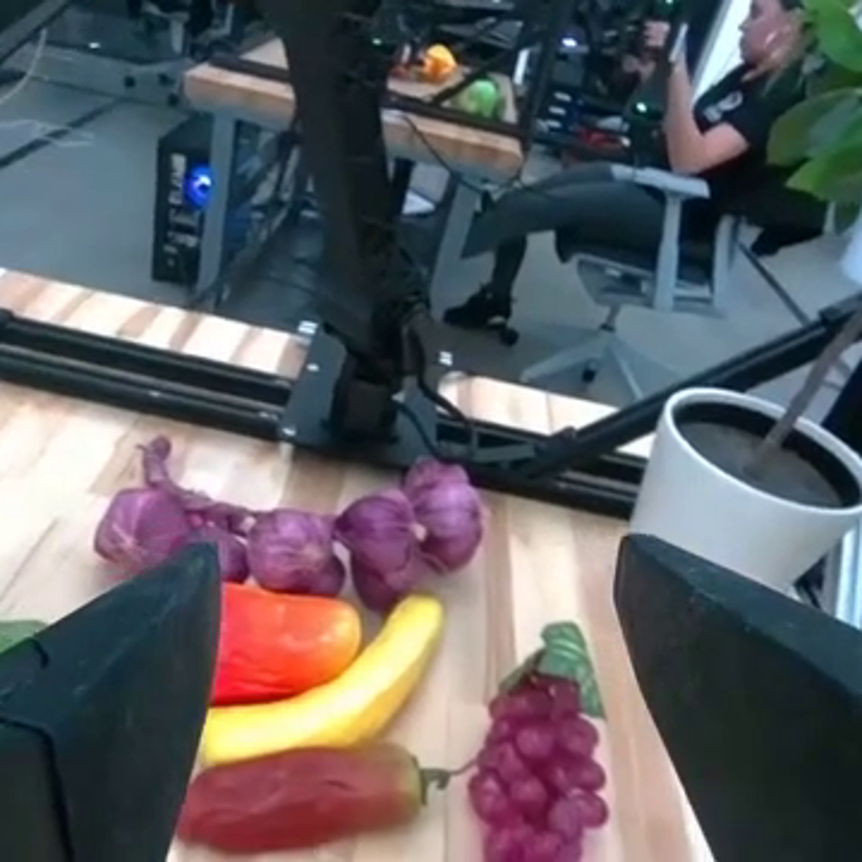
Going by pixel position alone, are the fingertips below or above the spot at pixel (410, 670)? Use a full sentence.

In the camera image, the fingertips are above the spot at pixel (410, 670).

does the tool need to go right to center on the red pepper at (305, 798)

no

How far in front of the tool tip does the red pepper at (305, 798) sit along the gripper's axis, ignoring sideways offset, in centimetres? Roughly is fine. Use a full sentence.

The approach-axis offset between the TCP and the red pepper at (305, 798) is 18 centimetres.

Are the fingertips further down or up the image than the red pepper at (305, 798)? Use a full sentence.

The fingertips are further up in the image.

